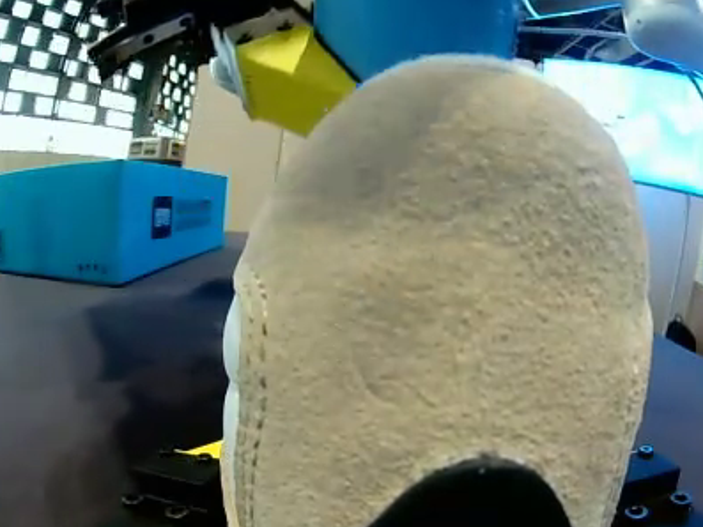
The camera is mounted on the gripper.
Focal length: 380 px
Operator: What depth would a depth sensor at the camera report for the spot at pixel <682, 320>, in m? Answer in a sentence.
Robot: I'd say 1.73 m.
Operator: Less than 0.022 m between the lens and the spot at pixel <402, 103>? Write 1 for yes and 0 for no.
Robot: 0
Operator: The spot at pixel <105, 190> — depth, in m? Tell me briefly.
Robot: Depth: 0.35 m.
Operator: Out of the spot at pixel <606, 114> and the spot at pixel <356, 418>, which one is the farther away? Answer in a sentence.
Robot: That would be the spot at pixel <606, 114>.
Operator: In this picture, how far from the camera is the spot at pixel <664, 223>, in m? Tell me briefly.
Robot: 1.83 m or so.
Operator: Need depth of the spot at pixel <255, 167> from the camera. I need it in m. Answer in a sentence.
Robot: Its depth is about 2.48 m.
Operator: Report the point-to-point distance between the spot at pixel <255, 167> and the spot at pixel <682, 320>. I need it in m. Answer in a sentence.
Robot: The distance is about 3.09 m.
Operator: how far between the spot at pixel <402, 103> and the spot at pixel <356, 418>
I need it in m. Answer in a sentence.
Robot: I get 0.04 m.
